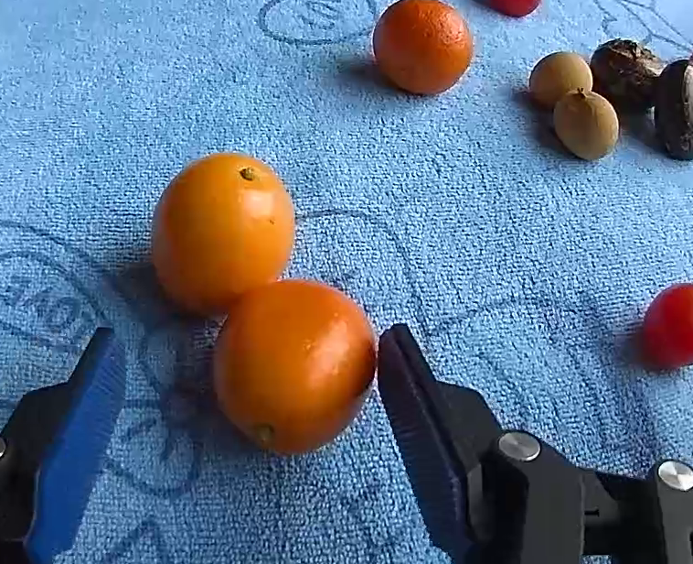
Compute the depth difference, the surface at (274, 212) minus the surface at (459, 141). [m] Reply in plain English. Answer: I'd say -0.072 metres.
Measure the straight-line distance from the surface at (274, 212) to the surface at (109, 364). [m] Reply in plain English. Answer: I'd say 0.051 metres.
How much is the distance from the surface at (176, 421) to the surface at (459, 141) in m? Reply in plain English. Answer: They're about 0.139 metres apart.
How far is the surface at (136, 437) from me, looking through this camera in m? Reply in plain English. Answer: Close to 0.126 metres.
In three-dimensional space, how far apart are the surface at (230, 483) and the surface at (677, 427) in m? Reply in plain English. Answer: Best guess: 0.127 metres.
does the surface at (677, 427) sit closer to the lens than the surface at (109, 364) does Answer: nope
